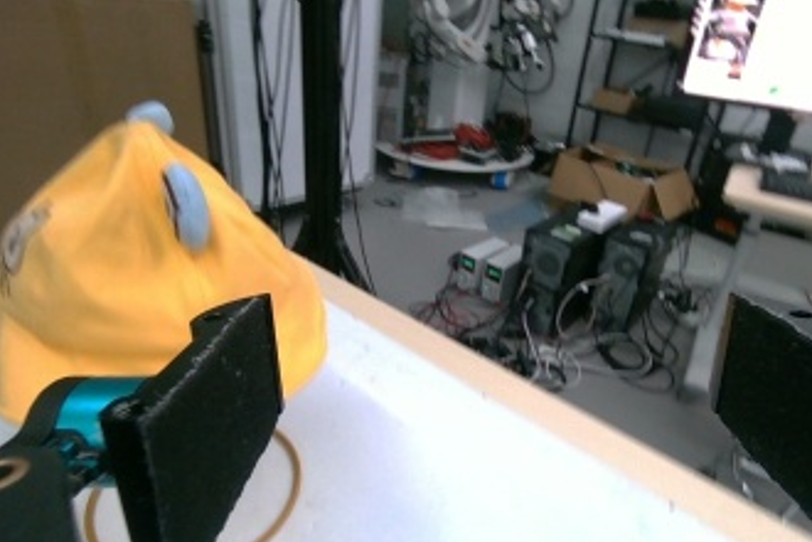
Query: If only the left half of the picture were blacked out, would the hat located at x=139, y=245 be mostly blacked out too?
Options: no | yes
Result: yes
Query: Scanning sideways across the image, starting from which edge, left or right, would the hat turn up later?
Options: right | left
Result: right
